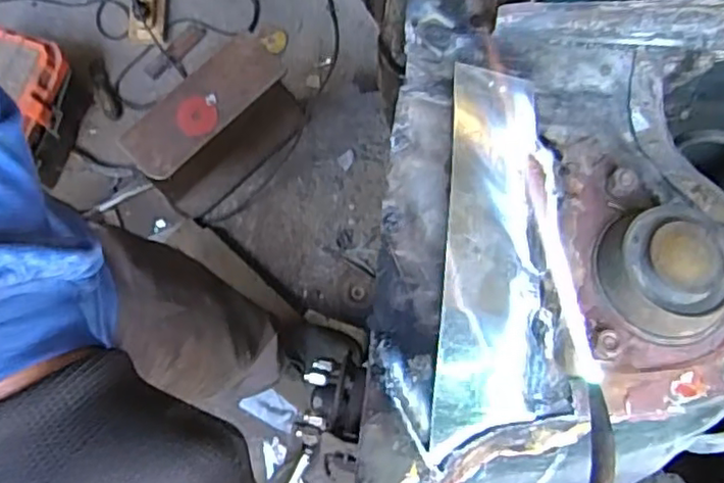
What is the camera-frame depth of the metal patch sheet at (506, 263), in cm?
37.1
